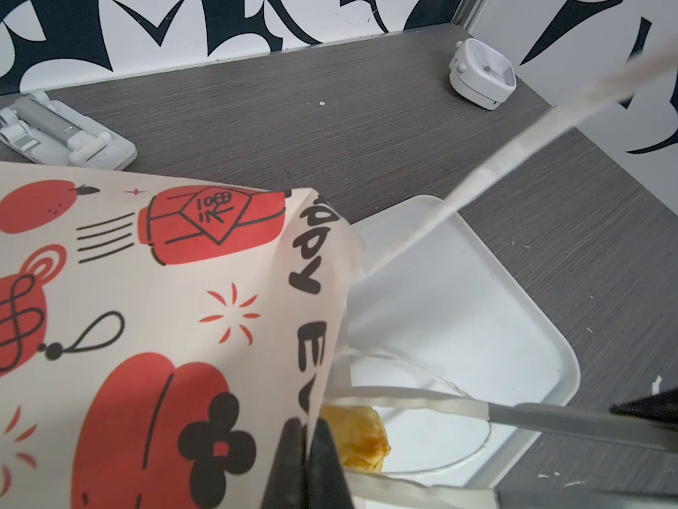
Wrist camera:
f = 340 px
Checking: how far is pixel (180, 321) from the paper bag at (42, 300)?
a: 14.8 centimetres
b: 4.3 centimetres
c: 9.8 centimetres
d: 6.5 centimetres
d: 6.5 centimetres
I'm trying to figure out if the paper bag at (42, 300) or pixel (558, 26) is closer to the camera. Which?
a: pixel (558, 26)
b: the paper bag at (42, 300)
b: the paper bag at (42, 300)
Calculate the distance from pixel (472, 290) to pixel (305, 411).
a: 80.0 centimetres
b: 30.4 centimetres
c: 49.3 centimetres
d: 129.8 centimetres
b: 30.4 centimetres
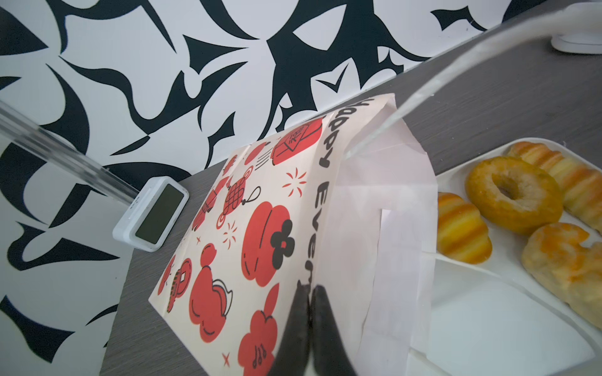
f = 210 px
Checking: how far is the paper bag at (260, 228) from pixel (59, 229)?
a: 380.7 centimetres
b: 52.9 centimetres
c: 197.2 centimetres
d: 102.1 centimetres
b: 52.9 centimetres
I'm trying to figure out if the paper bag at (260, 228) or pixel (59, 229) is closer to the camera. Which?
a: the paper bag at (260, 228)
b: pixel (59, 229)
a: the paper bag at (260, 228)
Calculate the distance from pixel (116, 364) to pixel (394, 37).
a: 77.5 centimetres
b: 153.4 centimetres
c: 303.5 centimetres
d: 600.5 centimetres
a: 77.5 centimetres
